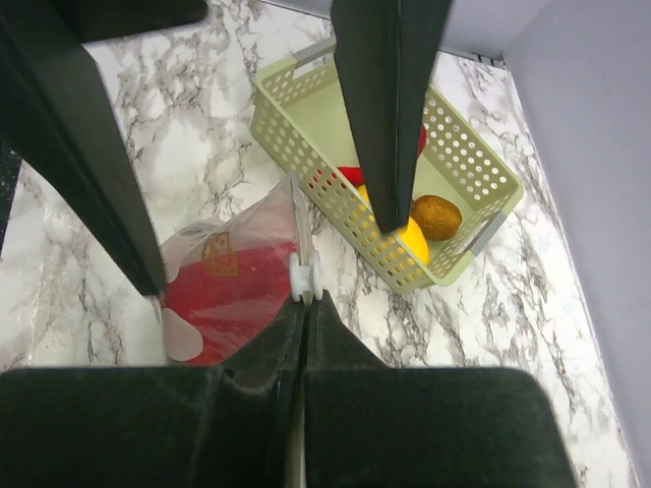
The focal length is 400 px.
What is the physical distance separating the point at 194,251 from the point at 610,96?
645 mm

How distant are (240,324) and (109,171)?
0.107m

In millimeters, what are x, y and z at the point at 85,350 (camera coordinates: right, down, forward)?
(-209, 90, 341)

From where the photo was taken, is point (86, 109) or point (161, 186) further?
point (161, 186)

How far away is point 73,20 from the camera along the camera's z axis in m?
0.109

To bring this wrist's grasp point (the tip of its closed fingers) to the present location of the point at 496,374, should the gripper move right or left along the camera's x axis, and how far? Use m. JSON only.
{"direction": "right", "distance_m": 0.020}

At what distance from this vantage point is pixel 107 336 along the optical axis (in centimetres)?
35.1

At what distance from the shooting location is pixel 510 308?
527 mm

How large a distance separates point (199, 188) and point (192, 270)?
0.870 ft

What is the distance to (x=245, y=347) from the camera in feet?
0.300

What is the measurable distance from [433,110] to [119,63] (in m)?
0.382

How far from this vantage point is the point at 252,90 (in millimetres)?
505

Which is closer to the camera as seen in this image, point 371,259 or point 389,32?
point 389,32

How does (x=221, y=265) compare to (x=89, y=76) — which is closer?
(x=89, y=76)

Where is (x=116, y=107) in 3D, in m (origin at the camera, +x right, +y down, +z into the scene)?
(-0.231, -0.151, 0.431)

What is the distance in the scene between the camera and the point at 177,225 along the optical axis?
409 millimetres

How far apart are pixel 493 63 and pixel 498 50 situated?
0.037m

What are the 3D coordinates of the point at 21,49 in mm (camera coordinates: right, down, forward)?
(-54, -35, 70)

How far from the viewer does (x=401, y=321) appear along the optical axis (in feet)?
1.513

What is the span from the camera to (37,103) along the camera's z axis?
0.244ft

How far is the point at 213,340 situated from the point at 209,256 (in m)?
0.041

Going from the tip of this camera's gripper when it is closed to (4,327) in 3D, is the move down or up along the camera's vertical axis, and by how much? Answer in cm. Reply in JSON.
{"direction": "down", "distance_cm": 4.8}

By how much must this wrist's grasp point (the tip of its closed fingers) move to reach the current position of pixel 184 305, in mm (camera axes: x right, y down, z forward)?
(-62, 9, 40)

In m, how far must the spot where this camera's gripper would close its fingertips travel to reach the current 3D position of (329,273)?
0.301

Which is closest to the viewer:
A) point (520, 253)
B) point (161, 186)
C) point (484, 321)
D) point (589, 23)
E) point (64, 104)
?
point (64, 104)

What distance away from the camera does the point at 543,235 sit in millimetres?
603

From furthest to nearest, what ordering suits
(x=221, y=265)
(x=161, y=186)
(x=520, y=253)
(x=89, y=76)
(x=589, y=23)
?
(x=589, y=23)
(x=520, y=253)
(x=161, y=186)
(x=221, y=265)
(x=89, y=76)
